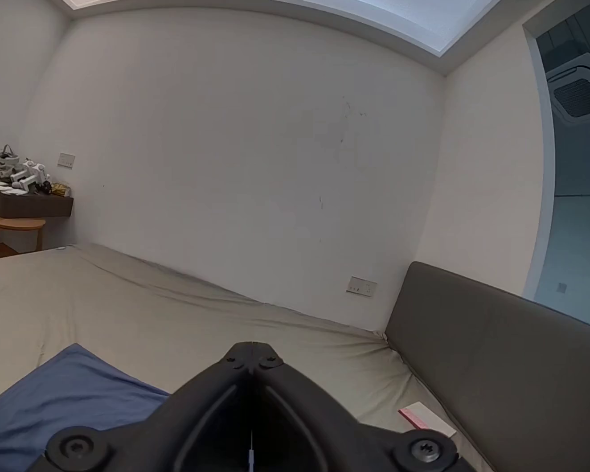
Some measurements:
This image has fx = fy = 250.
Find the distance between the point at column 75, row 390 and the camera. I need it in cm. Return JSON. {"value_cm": 35}
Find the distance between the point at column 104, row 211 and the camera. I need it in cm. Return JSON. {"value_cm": 132}
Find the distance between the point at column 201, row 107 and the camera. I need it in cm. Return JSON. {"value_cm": 133}
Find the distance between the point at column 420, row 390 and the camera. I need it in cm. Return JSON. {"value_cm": 89}
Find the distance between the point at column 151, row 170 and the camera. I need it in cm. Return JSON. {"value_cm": 133}
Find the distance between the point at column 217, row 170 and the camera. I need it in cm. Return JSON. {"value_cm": 137}
